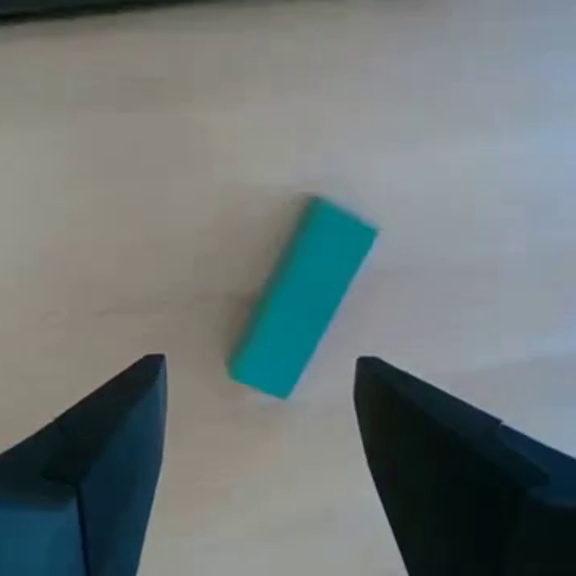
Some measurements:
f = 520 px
To grab the long green block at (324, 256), do I steer left or right?
right
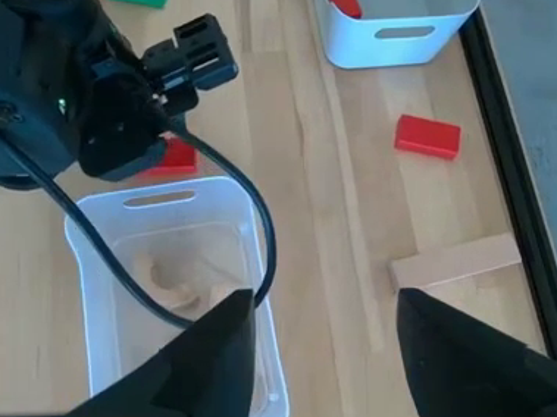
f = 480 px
To grab the plain light-wood block at (429, 269), do I steer left or right?
right
